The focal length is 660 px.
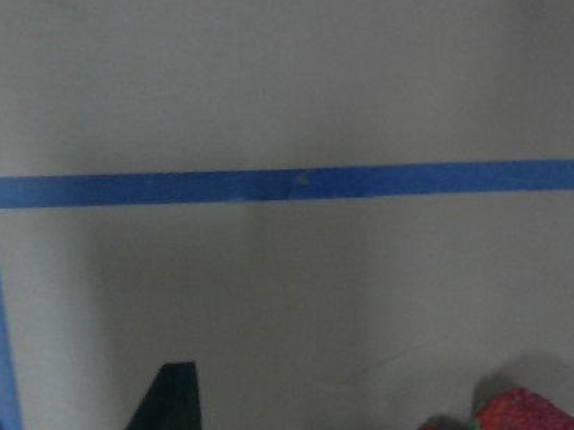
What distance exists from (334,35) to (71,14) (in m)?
0.074

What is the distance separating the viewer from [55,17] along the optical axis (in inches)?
7.52

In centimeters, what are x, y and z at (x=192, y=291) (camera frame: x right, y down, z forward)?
(-3.0, 2.4, 21.2)

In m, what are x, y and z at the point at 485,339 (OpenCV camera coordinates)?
(0.066, 0.041, 0.214)

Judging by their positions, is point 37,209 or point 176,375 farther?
point 37,209

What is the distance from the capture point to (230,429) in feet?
0.742

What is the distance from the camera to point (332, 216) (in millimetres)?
204

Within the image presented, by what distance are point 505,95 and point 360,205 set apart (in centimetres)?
5.4

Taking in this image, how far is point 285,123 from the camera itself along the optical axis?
19.7cm

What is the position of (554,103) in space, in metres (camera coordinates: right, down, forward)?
(0.080, -0.033, 0.192)

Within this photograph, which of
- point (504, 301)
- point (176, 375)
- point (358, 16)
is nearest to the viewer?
point (176, 375)

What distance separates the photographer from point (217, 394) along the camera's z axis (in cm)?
22.2

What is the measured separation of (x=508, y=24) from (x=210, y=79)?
0.087 meters

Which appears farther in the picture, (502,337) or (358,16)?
(502,337)

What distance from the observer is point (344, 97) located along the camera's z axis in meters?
0.194

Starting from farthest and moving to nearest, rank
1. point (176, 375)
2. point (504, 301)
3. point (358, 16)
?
1. point (504, 301)
2. point (358, 16)
3. point (176, 375)

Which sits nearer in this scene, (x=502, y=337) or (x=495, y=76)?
(x=495, y=76)

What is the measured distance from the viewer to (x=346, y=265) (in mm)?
208

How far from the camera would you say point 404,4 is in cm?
18.6

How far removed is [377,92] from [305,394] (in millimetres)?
103

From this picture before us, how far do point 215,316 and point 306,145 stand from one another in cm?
6.3

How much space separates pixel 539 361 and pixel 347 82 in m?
0.114

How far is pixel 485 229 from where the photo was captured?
20.3 centimetres
